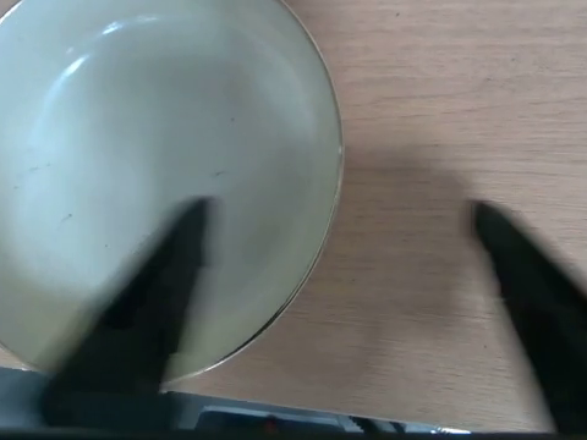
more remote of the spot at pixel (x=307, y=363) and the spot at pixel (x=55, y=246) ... spot at pixel (x=55, y=246)
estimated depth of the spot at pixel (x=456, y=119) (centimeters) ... 13.6
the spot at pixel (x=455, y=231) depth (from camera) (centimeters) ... 13.1
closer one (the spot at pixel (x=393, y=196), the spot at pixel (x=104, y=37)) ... spot at pixel (x=393, y=196)
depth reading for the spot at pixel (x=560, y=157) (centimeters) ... 12.7
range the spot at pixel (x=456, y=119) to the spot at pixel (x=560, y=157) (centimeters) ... 3.5
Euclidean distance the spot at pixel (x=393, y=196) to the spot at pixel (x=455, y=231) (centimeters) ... 2.4
